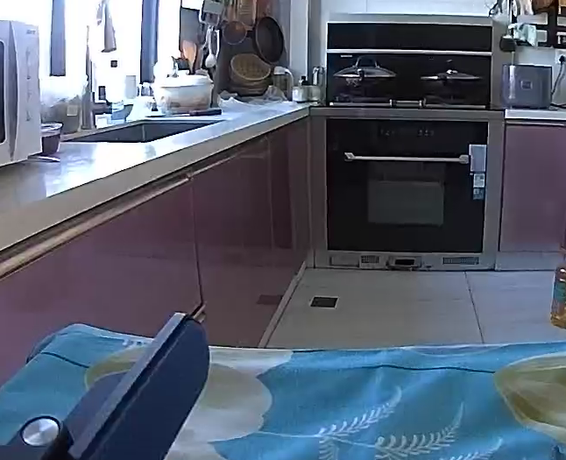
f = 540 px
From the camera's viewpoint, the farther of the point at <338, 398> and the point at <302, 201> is the point at <302, 201>.
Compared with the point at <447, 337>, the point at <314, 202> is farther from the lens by 2 ft.
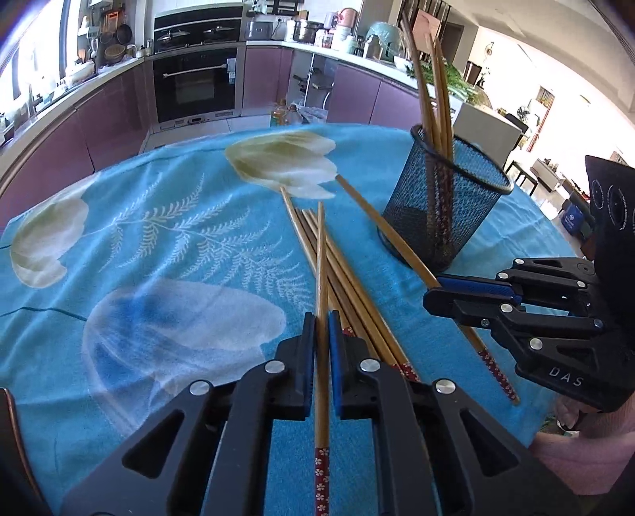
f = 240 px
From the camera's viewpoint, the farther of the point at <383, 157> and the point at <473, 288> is the point at <383, 157>.
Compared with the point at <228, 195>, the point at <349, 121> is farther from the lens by 3 ft.
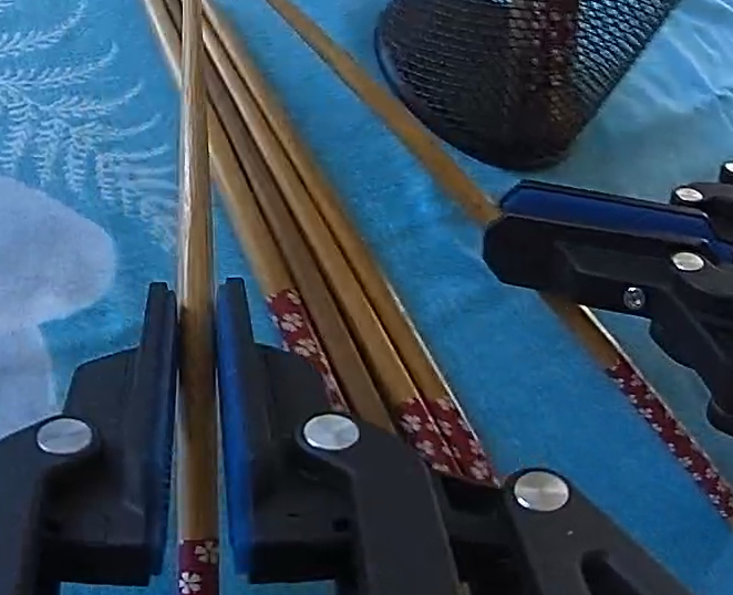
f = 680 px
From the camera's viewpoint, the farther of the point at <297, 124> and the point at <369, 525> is the point at <297, 124>.
